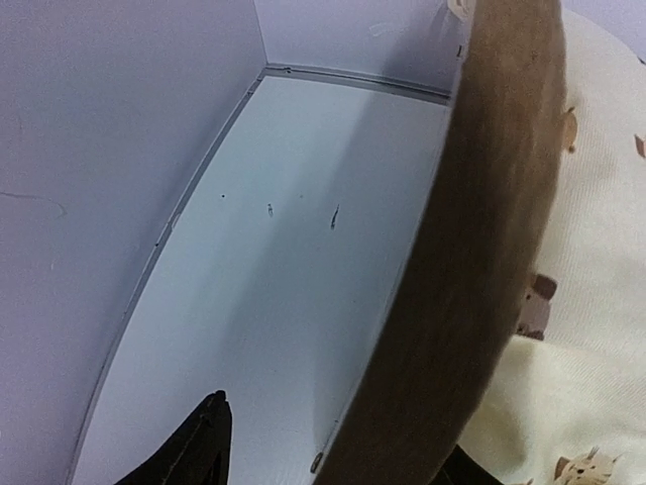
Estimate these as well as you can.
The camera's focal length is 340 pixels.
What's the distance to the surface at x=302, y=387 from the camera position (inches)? 10.0
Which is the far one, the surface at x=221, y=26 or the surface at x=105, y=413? surface at x=221, y=26
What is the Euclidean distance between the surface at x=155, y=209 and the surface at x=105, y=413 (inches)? 8.4
